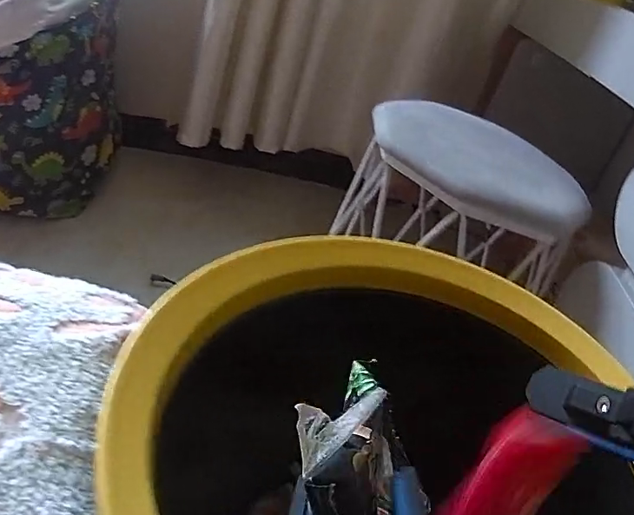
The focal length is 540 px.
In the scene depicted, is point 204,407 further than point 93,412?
Yes

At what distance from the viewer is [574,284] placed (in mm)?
738

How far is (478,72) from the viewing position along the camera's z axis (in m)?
1.205

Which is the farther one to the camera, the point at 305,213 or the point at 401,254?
the point at 305,213

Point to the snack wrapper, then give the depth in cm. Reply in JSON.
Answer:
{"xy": [353, 457], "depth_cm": 10.5}

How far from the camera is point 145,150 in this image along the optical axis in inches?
54.19

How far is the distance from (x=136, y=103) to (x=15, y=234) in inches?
18.45

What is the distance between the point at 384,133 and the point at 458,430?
0.501m

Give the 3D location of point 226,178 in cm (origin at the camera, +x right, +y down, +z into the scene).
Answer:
(-23.3, -20.9, 136.6)

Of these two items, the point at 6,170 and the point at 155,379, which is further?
the point at 6,170

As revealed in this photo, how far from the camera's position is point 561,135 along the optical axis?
128.6 cm

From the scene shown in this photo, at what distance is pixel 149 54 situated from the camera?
3.995 ft

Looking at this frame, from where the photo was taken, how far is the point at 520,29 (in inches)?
43.75

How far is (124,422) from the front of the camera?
0.163m

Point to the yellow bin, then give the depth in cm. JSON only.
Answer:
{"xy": [144, 413], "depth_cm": 17.3}

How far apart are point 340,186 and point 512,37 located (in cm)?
60.1

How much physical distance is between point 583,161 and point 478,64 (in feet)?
1.346

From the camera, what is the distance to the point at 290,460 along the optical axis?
1.072 ft

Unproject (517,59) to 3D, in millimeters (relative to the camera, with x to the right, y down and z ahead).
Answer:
(470, -504, 1186)
